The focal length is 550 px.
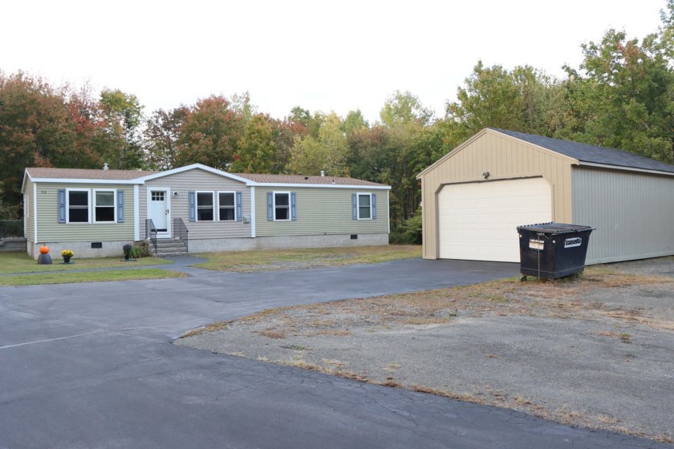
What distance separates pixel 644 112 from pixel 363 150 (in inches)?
738

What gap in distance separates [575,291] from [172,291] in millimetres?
8160

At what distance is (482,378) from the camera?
16.7 ft

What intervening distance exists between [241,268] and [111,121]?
26.5 m

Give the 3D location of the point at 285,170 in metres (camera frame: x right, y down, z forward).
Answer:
(-3.77, -3.95, 40.34)

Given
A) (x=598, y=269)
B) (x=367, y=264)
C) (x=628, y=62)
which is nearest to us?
(x=598, y=269)

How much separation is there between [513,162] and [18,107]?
26.3 meters

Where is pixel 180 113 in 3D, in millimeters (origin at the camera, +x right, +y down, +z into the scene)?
(-11963, -8518, 42406)

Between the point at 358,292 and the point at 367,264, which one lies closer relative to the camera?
the point at 358,292

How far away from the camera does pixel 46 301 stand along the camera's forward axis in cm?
1022

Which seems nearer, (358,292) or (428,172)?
(358,292)

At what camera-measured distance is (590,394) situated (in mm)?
4586

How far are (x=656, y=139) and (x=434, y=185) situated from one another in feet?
34.5

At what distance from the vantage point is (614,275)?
13188 millimetres

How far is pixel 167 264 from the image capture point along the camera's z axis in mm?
18016

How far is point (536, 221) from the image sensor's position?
52.5 ft

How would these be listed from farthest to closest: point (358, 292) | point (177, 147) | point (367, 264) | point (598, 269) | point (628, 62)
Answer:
point (177, 147), point (628, 62), point (367, 264), point (598, 269), point (358, 292)

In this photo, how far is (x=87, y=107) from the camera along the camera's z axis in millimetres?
35688

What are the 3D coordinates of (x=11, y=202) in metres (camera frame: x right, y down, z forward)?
(-17.92, -1.22, 30.47)

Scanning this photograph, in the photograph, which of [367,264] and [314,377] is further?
[367,264]

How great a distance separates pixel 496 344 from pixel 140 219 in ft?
60.8

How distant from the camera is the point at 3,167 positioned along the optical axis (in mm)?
29906

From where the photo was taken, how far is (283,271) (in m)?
15.6
